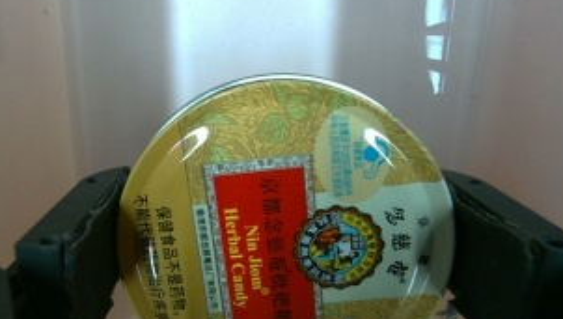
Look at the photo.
For this image, is the camera closer to the spot at 164,6 or not, when compared with the spot at 420,254?
A) Yes
B) No
B
Which lies at the greater depth: the spot at 90,316 or the spot at 66,157?
A) the spot at 66,157
B) the spot at 90,316
A
Estimate depth: the spot at 0,185.
A) 52 millimeters
B) 73 millimeters
C) 143 millimeters
D) 102 millimeters
C
distance camera the spot at 114,90
A) 138 millimeters
B) 552 millimeters
C) 276 millimeters
A
Give the 3D distance separating the spot at 90,316 and the spot at 43,21.
A) 51 millimeters
B) 111 millimeters
C) 75 millimeters
D) 164 millimeters
B
